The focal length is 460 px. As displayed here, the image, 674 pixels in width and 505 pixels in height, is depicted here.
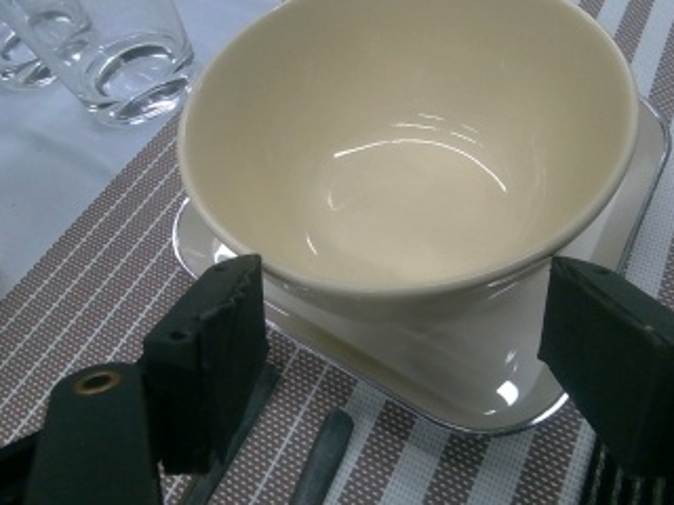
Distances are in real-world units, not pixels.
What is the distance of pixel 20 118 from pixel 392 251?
230 mm

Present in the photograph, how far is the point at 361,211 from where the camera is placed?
0.566 feet

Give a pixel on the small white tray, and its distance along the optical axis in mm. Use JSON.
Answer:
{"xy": [504, 388], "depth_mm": 140}

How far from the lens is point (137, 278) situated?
0.627ft

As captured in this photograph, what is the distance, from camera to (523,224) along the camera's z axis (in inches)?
5.92

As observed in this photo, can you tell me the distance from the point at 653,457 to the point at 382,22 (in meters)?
0.152

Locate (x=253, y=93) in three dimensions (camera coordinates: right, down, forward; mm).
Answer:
(-27, -53, 154)

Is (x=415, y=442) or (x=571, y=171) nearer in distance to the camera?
(x=571, y=171)

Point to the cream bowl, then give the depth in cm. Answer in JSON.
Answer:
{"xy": [401, 148], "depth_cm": 18.0}

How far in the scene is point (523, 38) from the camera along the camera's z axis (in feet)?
0.474

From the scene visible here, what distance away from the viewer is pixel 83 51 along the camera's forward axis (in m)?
0.205

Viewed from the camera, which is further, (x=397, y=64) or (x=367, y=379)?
(x=397, y=64)

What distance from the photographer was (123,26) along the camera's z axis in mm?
203

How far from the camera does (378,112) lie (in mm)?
179

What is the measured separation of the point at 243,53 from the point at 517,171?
101mm

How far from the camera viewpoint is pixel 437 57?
6.53 inches

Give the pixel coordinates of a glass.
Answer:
(131, 53)

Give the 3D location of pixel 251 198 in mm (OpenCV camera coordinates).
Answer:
(-27, -17, 148)

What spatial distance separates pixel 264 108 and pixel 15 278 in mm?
136

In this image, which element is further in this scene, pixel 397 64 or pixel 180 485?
pixel 397 64
